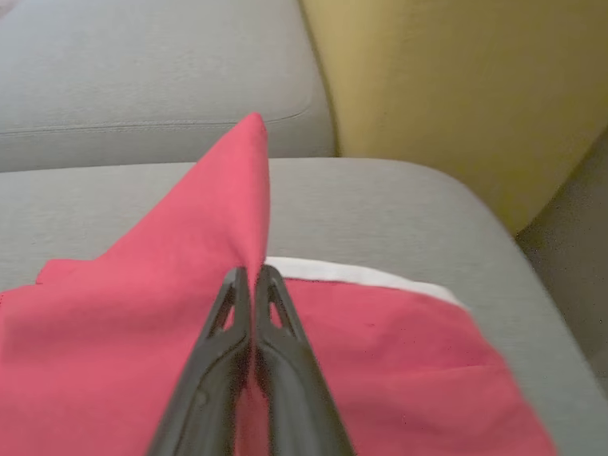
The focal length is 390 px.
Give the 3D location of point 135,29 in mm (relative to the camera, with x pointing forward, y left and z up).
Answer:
(564, 249, 295)

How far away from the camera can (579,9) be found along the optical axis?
1.251 ft

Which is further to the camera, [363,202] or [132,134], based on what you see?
[132,134]

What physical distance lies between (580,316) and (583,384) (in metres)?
0.39

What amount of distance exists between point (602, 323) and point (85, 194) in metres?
0.65

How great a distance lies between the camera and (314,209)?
34.2 centimetres

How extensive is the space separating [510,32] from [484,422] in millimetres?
349

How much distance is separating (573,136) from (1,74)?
71.5 centimetres

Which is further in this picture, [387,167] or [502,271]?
[387,167]

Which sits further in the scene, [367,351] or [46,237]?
[46,237]

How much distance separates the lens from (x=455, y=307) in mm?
235

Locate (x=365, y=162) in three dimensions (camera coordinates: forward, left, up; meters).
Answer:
(0.415, -0.061, 0.066)

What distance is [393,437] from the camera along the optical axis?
18.0 cm

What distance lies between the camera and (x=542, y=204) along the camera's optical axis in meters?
0.58

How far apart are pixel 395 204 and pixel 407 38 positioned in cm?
16.8

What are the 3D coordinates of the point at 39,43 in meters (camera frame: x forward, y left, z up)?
(0.527, 0.380, 0.269)

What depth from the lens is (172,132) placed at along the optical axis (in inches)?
18.25

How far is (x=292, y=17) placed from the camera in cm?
67.1

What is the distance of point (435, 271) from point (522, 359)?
0.262 ft

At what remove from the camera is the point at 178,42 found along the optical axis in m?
0.55

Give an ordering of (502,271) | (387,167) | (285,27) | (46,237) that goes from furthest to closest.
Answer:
(285,27)
(387,167)
(502,271)
(46,237)

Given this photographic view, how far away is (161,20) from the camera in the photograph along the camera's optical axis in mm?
590

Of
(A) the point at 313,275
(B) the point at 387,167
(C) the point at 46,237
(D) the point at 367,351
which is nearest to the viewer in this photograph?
(D) the point at 367,351
